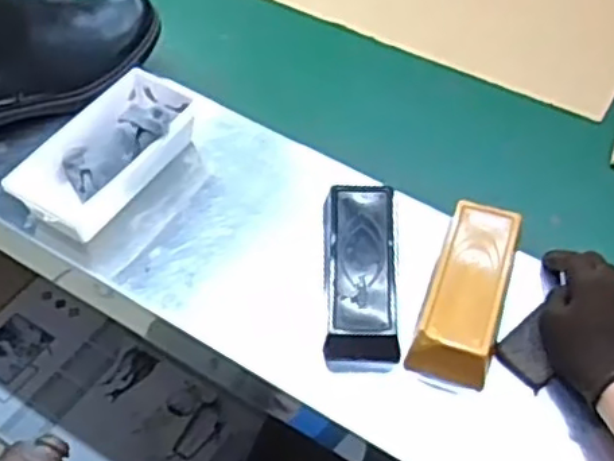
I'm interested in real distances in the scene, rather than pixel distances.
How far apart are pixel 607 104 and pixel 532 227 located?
0.485 ft

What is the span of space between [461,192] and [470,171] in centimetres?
2.7

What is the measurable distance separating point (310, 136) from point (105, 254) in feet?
1.143

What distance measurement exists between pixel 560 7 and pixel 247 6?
36.4 cm

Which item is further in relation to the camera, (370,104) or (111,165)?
(370,104)

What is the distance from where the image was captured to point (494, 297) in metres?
0.630

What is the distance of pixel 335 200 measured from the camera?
2.266 feet

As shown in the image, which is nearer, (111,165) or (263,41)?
(111,165)

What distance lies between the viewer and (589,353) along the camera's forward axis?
58.0cm

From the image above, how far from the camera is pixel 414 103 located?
0.916m

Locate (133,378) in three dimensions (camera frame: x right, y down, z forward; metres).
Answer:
(-0.303, 0.261, 1.434)

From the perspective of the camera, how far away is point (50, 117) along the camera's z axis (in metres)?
0.801

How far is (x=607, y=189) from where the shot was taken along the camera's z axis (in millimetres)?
794

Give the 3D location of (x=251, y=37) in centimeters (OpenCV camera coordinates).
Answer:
(-6.4, -22.8, 98.0)

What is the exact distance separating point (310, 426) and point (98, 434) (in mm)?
866

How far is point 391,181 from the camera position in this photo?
0.953m

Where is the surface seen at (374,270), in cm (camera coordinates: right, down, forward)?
(5.6, 3.3, 65.5)

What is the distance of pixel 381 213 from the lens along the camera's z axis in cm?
67.7

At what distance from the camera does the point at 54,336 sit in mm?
1504

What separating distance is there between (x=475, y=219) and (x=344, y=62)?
13.51 inches
